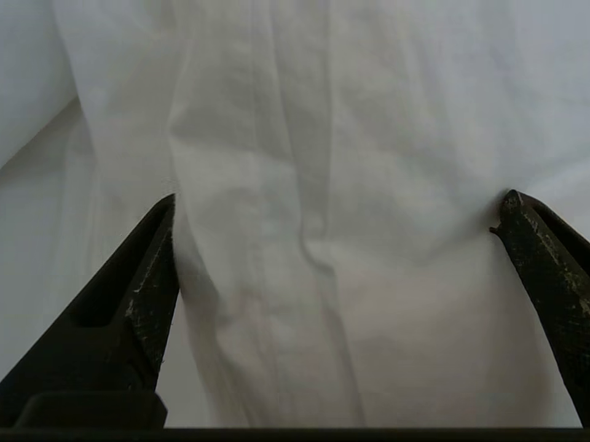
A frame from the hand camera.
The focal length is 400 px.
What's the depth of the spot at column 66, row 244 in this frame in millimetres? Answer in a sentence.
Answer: The estimated depth of the spot at column 66, row 244 from the camera is 192 mm.
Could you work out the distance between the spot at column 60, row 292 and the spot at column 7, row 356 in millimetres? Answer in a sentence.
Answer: The straight-line distance between the spot at column 60, row 292 and the spot at column 7, row 356 is 33 mm.
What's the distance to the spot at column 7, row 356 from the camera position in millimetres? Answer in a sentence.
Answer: In this image, the depth of the spot at column 7, row 356 is roughly 178 mm.
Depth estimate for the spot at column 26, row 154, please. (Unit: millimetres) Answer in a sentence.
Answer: The estimated depth of the spot at column 26, row 154 from the camera is 200 mm.
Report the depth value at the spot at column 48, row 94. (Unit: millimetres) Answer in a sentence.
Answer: The estimated depth of the spot at column 48, row 94 from the camera is 171 mm.
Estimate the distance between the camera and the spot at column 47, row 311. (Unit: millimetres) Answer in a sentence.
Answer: The camera sees the spot at column 47, row 311 at a depth of 184 mm.
